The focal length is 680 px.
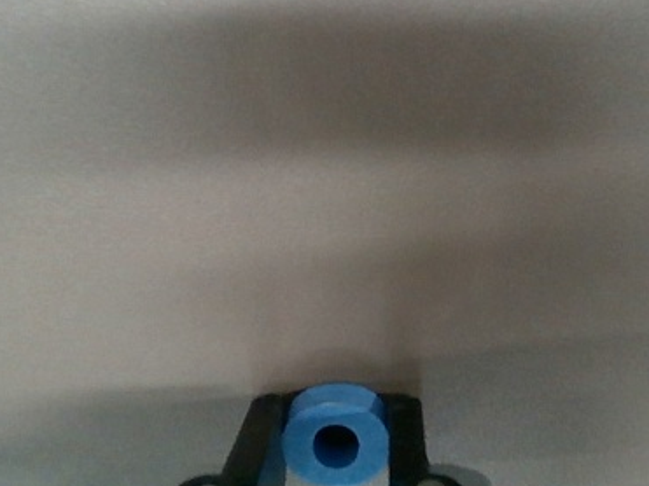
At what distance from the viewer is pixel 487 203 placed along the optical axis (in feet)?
0.458

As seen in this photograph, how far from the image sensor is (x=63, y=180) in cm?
14.2

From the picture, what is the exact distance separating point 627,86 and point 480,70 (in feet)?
0.098

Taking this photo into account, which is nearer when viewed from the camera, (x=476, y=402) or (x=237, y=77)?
(x=237, y=77)

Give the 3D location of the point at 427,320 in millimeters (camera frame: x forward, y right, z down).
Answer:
(151, 23, 17)

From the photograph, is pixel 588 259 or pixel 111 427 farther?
pixel 111 427

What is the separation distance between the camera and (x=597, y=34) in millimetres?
125

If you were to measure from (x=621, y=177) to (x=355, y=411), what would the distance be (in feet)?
0.249

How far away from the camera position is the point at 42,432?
0.167 m

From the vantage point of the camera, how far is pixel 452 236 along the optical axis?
0.469 feet

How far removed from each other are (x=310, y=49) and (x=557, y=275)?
0.071 meters

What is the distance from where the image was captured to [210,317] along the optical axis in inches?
6.03

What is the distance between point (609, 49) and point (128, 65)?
94 mm

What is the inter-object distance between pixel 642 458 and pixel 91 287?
13.5 cm

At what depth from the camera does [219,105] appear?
135mm

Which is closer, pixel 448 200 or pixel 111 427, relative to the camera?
pixel 448 200

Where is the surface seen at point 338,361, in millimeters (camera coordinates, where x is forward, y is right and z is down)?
(156, 4, 26)

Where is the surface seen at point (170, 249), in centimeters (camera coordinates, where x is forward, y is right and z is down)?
(14.7, -3.2, 0.1)

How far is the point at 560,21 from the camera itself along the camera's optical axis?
0.408 feet

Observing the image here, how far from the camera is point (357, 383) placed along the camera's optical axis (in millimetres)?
158
